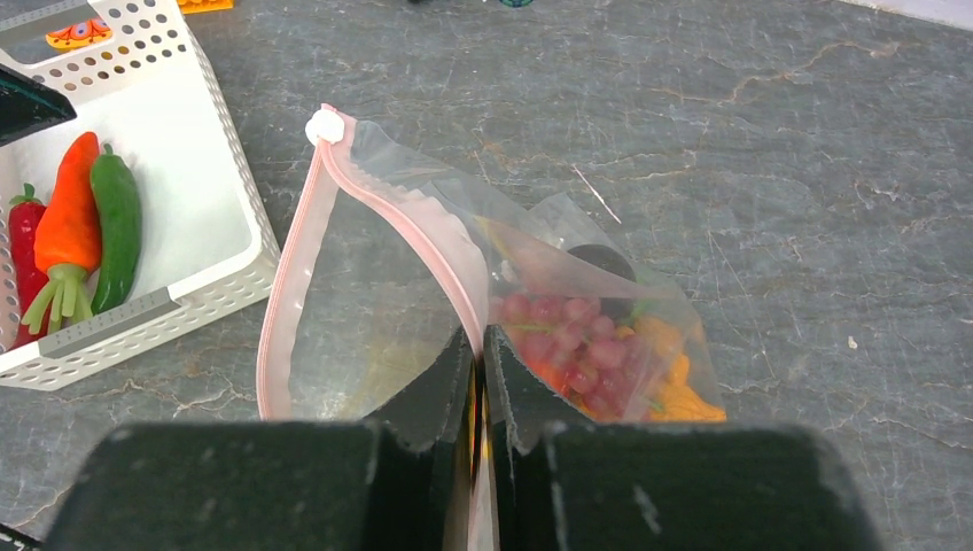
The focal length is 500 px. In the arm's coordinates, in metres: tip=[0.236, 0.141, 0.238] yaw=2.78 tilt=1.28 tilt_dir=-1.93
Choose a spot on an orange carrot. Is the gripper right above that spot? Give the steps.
Orange carrot: at (69, 229)
Going straight down, the gripper lands at: (485, 422)
Gap right in the image: about -0.320 m
Gap up in the image: about 0.140 m
Image right, in the arm's axes = (cos(yaw), sin(yaw)) = (cos(2.78), sin(2.78)) = (-0.935, 0.354)
Image up, in the arm's axes = (-sin(yaw), cos(yaw)) = (-0.354, -0.935)
Move = gap right * image right + gap up * image up = -0.320 * (-0.935, 0.354) + 0.140 * (-0.354, -0.935) = (0.250, -0.244) m
Goal = tip + move = (0.236, 0.141) + (0.250, -0.244) = (0.486, -0.103) m
Length of the move = sqrt(0.250^2 + (-0.244)^2) = 0.349 m
Lined up (within 0.02 m)? 0.349 >= 0.02, so no
